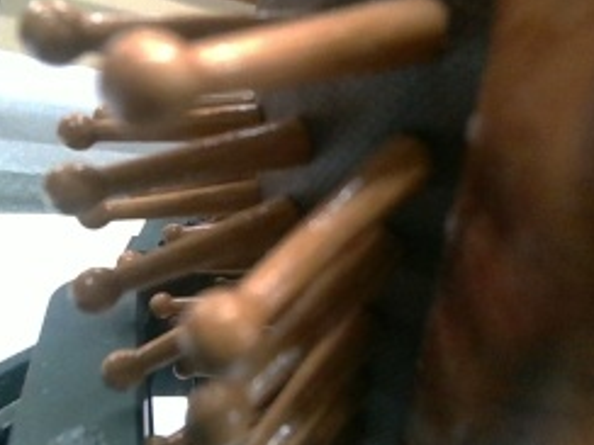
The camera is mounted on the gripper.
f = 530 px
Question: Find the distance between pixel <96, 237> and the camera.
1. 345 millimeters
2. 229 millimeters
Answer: 1.

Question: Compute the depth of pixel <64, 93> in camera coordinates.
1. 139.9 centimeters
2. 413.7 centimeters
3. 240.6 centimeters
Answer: 1.

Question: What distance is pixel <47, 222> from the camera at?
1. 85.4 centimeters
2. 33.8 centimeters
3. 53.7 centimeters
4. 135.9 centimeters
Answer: 2.

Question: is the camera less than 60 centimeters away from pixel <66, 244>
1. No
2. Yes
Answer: 2.

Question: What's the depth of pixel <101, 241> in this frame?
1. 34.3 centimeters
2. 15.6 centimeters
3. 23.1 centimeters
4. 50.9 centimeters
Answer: 1.

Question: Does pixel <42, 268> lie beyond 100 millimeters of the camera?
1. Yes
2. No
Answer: 1.

